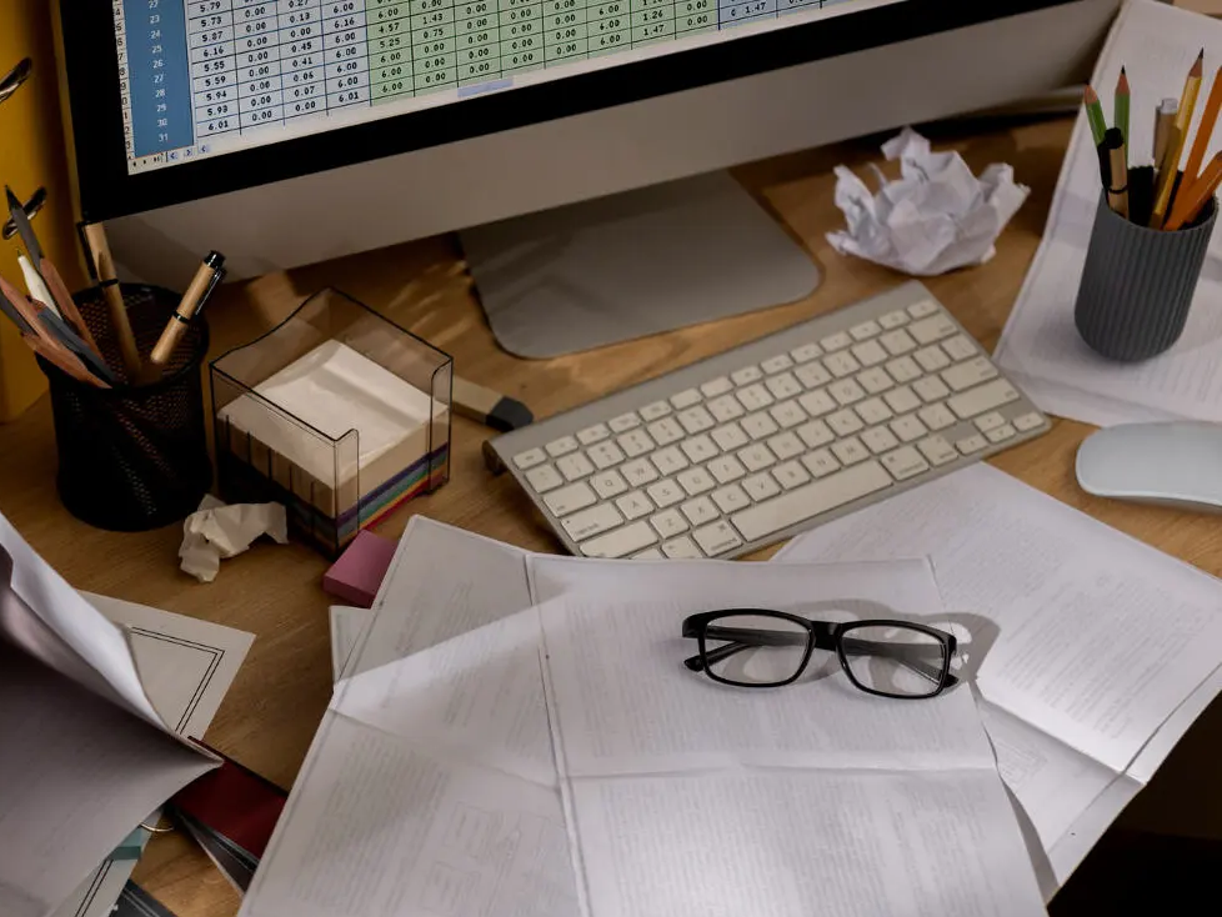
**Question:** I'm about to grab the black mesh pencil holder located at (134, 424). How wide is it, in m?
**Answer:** Somewhere near 0.079m.

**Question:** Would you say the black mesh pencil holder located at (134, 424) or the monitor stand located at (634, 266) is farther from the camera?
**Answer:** The monitor stand is the farther one.

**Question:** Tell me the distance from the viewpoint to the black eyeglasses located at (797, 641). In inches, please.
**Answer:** Roughly 48.7in from the viewpoint.

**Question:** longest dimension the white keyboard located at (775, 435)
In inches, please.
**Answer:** Probably 10.2in.

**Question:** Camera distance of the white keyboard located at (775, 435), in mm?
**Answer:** It's roughly 1359mm from the lens.

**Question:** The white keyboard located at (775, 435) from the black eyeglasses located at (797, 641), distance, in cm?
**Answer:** I get 16.4cm.

